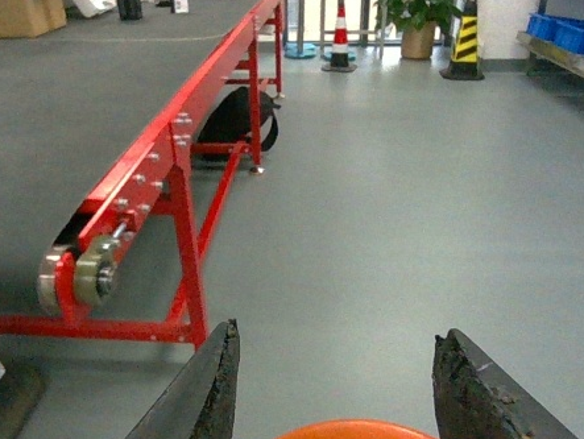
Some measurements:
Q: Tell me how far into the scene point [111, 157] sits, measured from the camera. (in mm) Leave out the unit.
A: 873
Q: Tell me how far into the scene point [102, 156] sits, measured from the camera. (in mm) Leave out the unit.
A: 879
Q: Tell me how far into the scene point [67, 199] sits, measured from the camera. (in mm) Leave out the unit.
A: 739
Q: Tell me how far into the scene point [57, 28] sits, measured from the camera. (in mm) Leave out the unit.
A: 2021
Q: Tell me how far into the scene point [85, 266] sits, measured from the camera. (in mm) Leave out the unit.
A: 623
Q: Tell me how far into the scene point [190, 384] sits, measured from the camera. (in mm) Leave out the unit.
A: 70
